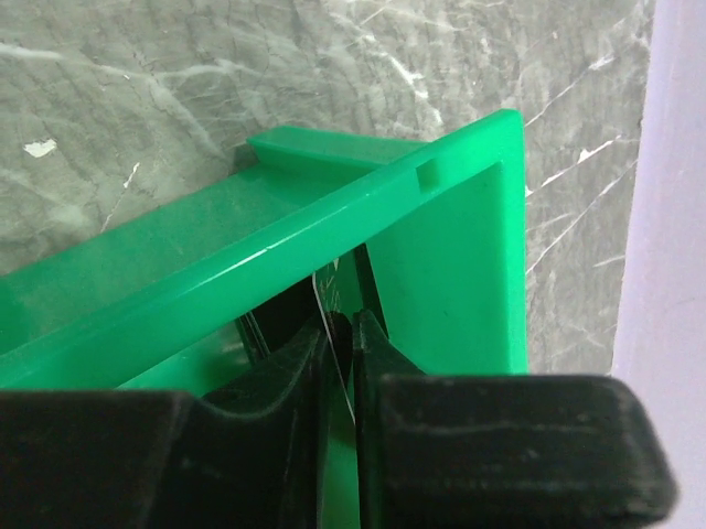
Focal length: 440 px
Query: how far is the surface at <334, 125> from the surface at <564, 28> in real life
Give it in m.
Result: 0.166 m
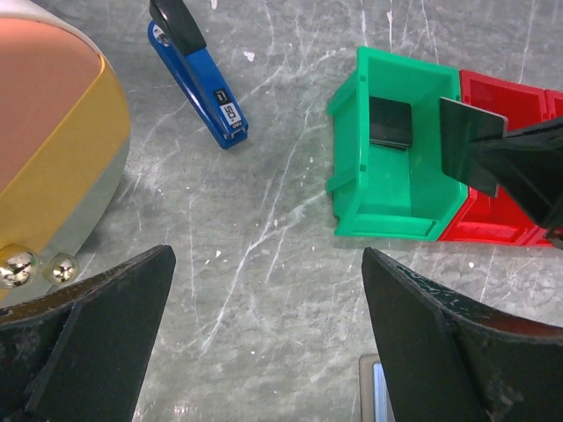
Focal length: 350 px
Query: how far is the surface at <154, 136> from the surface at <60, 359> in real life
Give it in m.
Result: 0.299 m
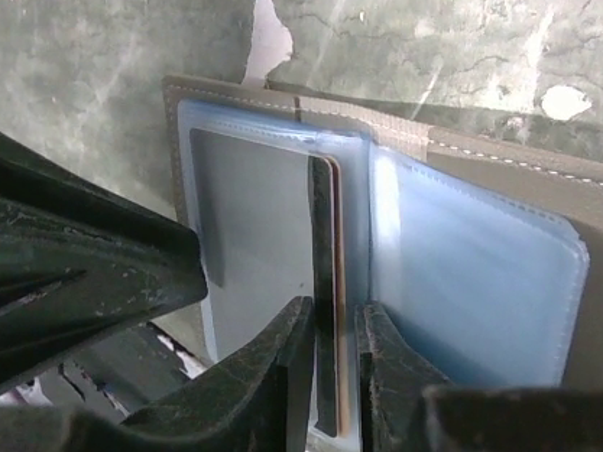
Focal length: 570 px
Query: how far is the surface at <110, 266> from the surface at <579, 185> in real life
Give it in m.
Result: 0.118 m
